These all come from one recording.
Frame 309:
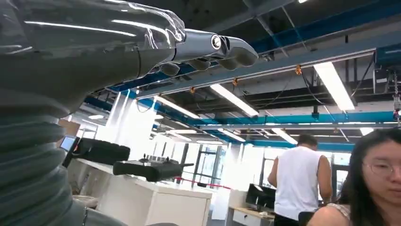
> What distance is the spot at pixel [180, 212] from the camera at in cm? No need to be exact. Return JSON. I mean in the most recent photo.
{"value_cm": 56}
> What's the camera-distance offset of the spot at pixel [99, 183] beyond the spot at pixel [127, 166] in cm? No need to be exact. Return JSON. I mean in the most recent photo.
{"value_cm": 53}
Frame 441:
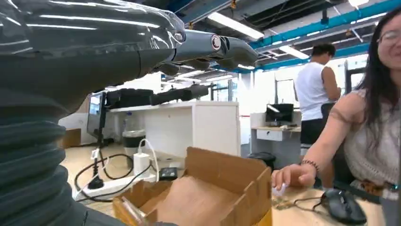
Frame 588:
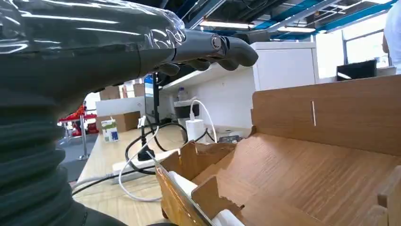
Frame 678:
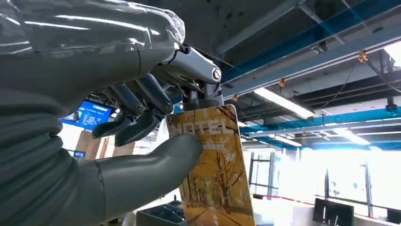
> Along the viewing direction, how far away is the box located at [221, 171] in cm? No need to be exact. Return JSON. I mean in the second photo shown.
{"value_cm": 36}
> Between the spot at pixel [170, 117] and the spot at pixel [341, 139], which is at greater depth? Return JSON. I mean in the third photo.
{"value": "spot at pixel [170, 117]"}
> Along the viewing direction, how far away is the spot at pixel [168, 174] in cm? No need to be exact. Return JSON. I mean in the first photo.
{"value_cm": 62}
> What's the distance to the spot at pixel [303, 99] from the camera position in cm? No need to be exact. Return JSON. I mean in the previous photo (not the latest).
{"value_cm": 22}
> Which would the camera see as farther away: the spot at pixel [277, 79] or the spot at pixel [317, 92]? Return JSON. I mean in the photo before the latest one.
{"value": "spot at pixel [277, 79]"}
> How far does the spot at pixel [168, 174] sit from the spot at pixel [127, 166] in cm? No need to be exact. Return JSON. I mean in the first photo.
{"value_cm": 13}
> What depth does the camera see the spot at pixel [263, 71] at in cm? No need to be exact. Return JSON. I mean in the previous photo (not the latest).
{"value_cm": 46}
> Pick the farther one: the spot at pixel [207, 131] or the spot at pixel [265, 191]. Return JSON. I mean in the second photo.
{"value": "spot at pixel [207, 131]"}
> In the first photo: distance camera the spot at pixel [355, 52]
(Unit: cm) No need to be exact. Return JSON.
{"value_cm": 206}
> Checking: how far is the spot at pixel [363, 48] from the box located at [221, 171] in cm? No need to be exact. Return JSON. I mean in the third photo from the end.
{"value_cm": 579}
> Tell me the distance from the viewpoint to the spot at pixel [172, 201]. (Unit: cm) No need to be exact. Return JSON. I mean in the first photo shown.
{"value_cm": 54}
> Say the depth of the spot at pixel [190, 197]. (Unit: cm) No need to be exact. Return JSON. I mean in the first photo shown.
{"value_cm": 58}
